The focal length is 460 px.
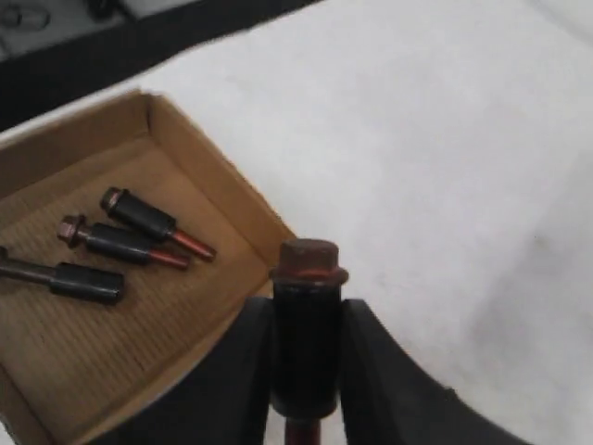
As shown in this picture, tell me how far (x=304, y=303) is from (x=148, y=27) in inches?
12.92

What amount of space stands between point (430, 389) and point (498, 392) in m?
0.262

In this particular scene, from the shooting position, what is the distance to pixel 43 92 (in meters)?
0.309

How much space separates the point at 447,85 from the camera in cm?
43.3

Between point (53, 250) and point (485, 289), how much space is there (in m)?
0.285

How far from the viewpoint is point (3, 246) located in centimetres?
25.5

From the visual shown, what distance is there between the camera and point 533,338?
0.323 m

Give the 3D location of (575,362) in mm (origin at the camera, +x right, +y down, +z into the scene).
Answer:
(195, 112, 323)

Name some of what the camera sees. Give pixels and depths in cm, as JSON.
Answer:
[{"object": "cardboard box", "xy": [218, 190], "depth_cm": 29.8}, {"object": "worktop", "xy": [444, 139], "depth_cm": 39.6}]

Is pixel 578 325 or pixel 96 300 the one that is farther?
pixel 578 325

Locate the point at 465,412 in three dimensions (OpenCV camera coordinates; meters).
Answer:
(0.025, 0.031, 0.069)

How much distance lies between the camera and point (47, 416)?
22.4 centimetres

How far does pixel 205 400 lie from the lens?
0.072 m

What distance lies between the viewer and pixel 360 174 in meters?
0.353

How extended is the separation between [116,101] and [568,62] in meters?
0.475

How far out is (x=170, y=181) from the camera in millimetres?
304

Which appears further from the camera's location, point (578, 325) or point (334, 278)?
point (578, 325)

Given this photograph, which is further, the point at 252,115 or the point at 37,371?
the point at 252,115
